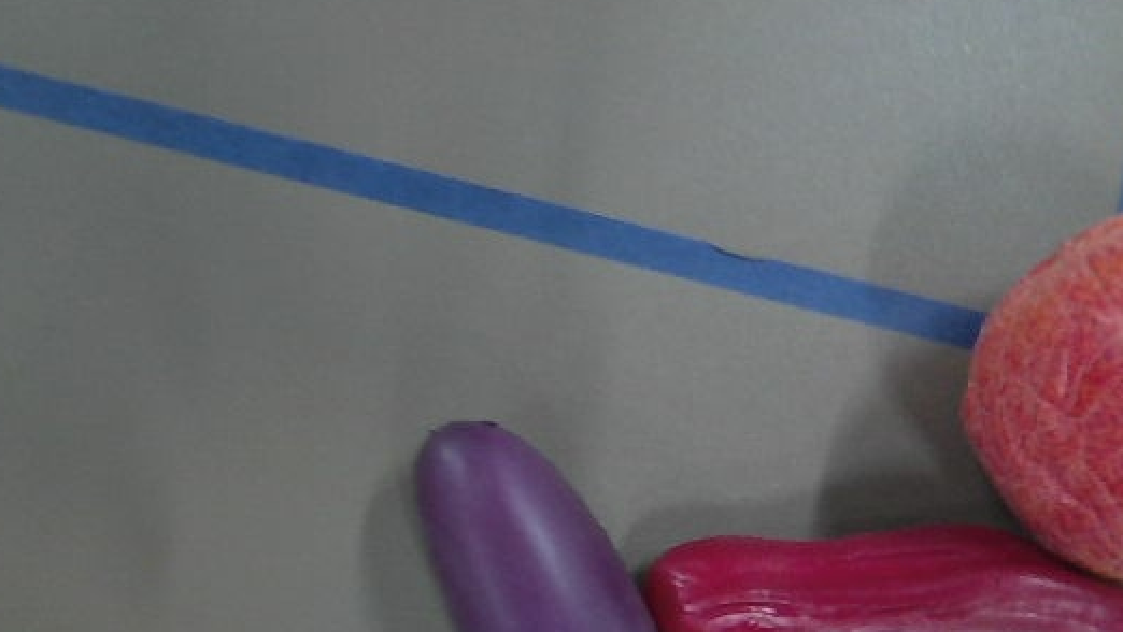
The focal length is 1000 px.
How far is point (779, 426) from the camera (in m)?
0.25
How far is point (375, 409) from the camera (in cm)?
24.5
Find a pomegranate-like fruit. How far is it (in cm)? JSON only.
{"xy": [1072, 372], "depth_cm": 19.5}
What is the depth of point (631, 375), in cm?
24.6
